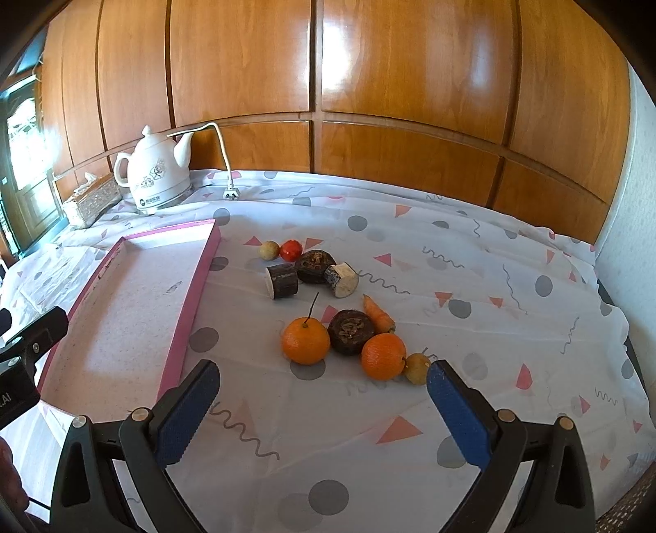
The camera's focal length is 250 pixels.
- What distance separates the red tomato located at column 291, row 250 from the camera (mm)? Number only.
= 305
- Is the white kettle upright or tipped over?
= Upright
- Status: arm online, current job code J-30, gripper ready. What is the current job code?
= J-30
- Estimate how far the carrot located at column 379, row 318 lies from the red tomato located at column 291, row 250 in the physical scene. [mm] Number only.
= 138
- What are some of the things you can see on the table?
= Fruit, vegetables, a kettle, a tray and a tissue box
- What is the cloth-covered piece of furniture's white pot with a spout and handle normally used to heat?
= Water
